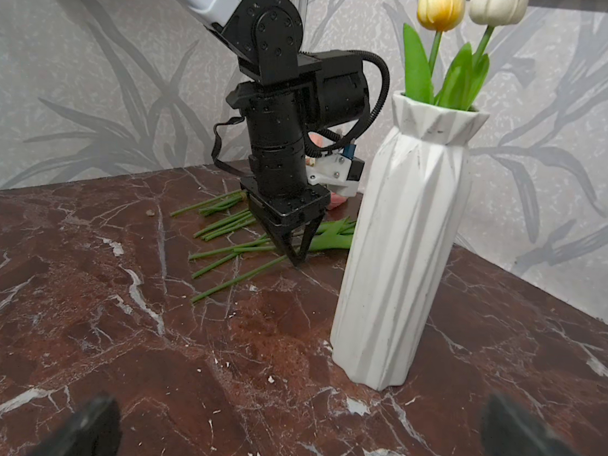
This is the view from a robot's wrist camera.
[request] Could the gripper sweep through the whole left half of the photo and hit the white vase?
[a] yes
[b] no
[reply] b
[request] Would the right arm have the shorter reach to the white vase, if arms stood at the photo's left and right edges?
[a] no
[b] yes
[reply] b
